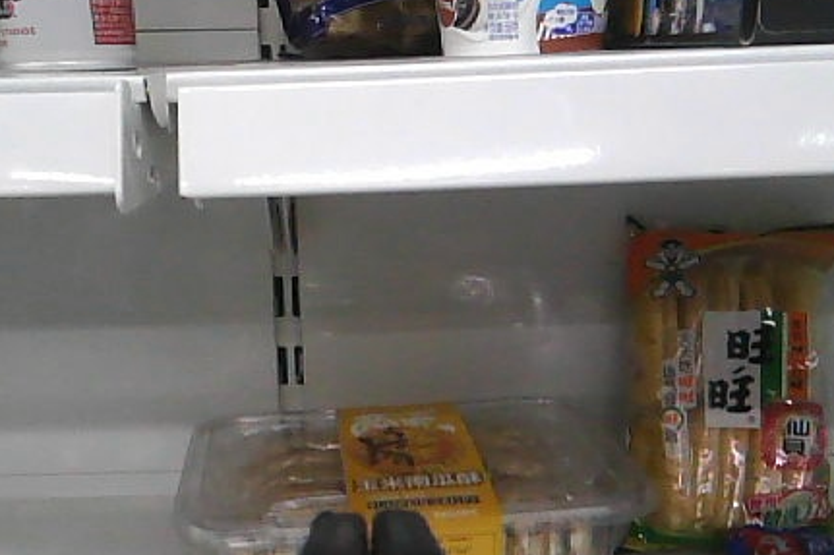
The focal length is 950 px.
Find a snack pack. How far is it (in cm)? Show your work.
Location: (726, 412)
Opposite edges: (735, 233), (735, 526)
Size in the image = 526 - 233 = 293 px
Actual size ~ 17.9 cm
Distance from the camera = focal length * actual size / size in the image = 950 * 17.9 / 293 = 58.0 cm
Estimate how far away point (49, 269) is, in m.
0.642
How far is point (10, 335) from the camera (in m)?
0.656
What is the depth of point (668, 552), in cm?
58.9
